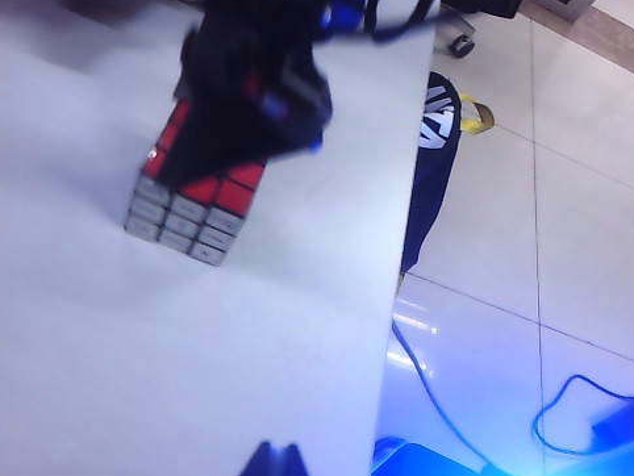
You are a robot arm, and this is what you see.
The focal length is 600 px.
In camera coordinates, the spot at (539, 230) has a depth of 1.60 metres.
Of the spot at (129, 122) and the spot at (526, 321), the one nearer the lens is the spot at (129, 122).
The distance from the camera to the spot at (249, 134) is 0.26 metres.
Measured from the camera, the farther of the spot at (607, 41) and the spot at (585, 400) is the spot at (607, 41).
